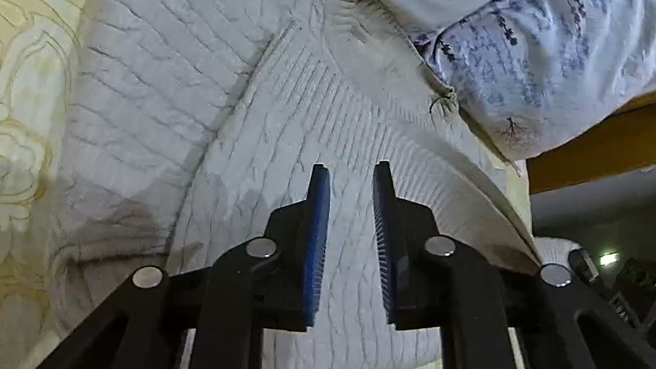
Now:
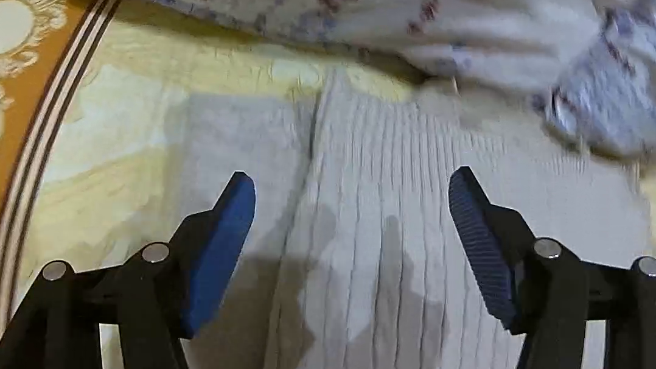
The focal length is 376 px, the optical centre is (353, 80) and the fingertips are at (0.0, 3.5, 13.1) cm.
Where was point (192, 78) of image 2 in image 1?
out of view
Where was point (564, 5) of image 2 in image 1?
out of view
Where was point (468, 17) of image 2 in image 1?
out of view
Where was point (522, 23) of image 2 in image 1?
out of view
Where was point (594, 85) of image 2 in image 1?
[476, 41]
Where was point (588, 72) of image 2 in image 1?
[472, 28]
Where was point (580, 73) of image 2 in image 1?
[465, 27]
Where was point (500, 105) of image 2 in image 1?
[389, 26]
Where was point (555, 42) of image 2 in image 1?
out of view
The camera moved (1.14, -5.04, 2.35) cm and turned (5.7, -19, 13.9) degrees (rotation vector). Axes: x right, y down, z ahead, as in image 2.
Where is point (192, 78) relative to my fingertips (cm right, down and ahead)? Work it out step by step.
In image 1: out of view, so can't triangulate
Depth ≈ 17.8 cm
Right of the camera ≈ -8.2 cm
Down from the camera ≈ -0.1 cm
From the fingertips = (right, down, depth) - fingertips = (-8.2, -0.1, 17.8) - (0.0, 3.5, 13.1) = (-8.2, -3.6, 4.7) cm
Between the fingers? no
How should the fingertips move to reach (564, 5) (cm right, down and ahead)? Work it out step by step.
In image 1: out of view, so can't triangulate
Depth ≈ 20.8 cm
Right of the camera ≈ 13.4 cm
Down from the camera ≈ -4.8 cm
From the fingertips = (right, down, depth) - fingertips = (13.4, -4.8, 20.8) - (0.0, 3.5, 13.1) = (13.4, -8.3, 7.7) cm
Between the fingers? no
